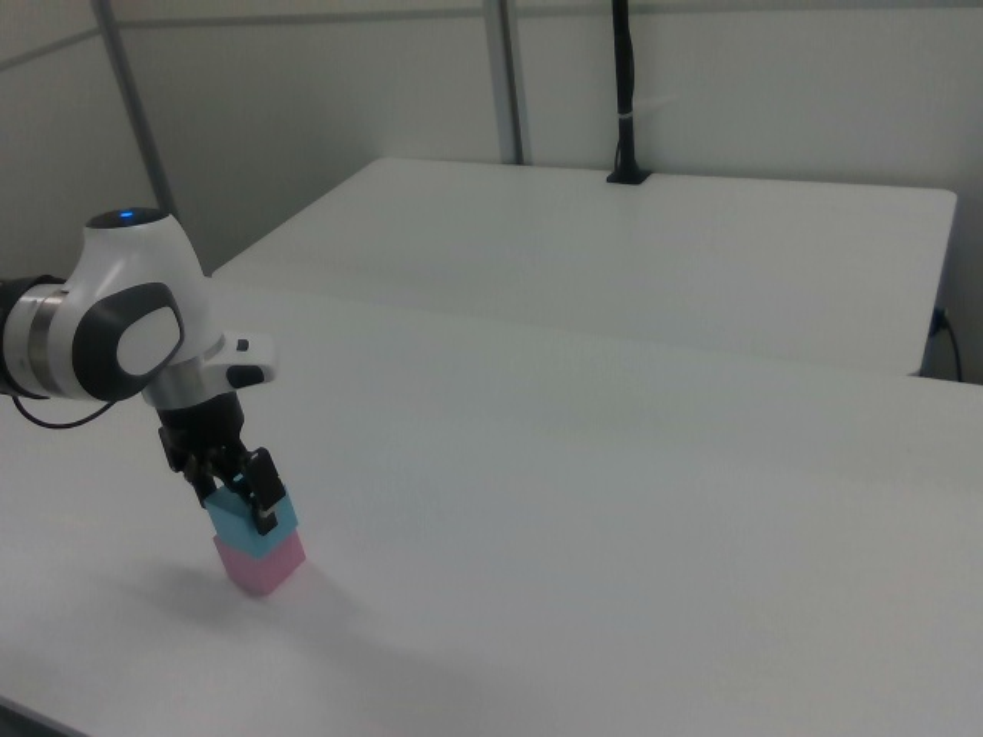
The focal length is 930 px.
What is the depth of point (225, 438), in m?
0.901
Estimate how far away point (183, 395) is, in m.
0.855
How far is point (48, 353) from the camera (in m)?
0.733
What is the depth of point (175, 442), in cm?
89.6
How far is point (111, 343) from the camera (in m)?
0.734
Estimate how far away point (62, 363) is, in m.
0.731
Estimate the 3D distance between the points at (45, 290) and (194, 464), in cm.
24.9
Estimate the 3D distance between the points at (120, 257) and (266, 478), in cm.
25.9
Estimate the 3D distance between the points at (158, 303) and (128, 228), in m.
0.068
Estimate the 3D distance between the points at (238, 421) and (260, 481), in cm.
6.3
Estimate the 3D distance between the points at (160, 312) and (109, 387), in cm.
7.4
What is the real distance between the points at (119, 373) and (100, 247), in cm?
10.9
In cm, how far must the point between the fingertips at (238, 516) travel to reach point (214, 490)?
4.6
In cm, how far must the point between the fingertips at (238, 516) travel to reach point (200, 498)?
4.8
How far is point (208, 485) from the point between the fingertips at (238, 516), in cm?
5.0
